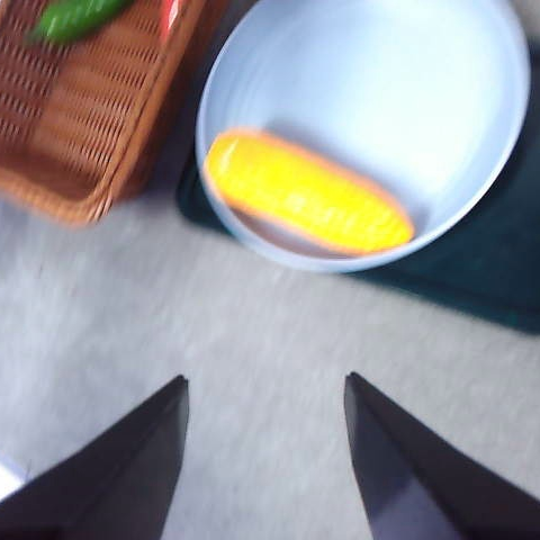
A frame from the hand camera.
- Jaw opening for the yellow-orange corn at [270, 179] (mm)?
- ~46 millimeters
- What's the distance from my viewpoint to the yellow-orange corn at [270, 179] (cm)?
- ~29.8 centimeters
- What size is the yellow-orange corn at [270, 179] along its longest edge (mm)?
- ~133 millimeters
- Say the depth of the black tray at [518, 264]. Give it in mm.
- ~274 millimeters
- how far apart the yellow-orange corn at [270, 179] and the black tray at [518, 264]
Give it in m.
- ~0.144 meters
